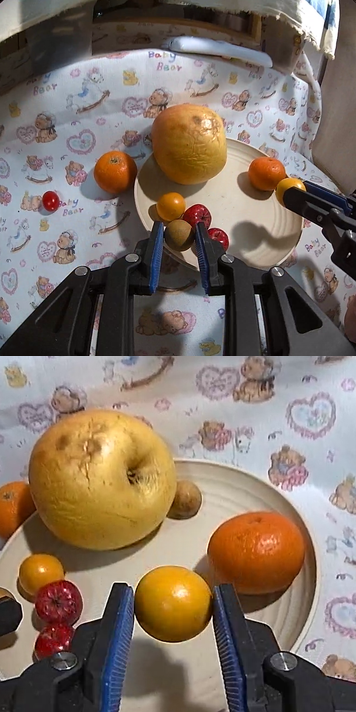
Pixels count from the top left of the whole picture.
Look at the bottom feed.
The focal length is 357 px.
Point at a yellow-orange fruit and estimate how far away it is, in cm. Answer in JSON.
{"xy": [173, 603], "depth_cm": 11.8}
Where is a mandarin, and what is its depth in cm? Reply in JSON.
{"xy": [256, 552], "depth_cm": 16.4}
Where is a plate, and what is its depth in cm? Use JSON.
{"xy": [312, 574], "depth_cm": 16.5}
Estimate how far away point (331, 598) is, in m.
0.17
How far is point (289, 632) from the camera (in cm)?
15.4
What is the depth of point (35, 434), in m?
0.25
